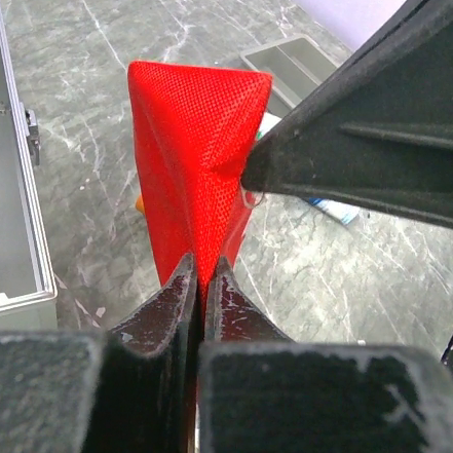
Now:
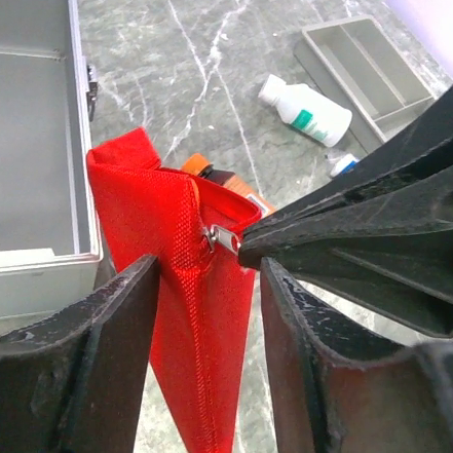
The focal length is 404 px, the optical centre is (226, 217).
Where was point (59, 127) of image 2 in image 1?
[10, 177]
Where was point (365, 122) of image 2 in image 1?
hidden
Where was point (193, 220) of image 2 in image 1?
moved
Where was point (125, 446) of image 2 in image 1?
on the gripper
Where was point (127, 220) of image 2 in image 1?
moved
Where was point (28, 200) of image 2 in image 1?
out of view
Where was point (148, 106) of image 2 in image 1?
[99, 145]
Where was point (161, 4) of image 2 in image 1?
[102, 48]
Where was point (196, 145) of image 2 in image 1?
hidden
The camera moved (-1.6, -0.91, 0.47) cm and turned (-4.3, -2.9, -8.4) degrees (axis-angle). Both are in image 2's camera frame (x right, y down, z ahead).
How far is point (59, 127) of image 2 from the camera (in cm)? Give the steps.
In image 1: (10, 177)
Lens distortion: small
Corrected for the turn = (10, 177) rotated by (4.3, 2.9, 8.4) degrees = (43, 118)
Parallax in x = 43 - 59 = -16 px
Pixels from centre = 43 - 226 = -183 px
Depth = (focal length × move right - pixels from centre × move ahead) / parallax = (404 × (-1.6) - (-183) × 0.47) / (-16) = (-646.4 - (-86.01)) / (-16) = -560.39 / (-16) = 35.0 cm
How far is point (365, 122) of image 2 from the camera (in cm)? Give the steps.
In image 1: hidden, so can't triangulate
Depth by eye ≈ 46.8 cm
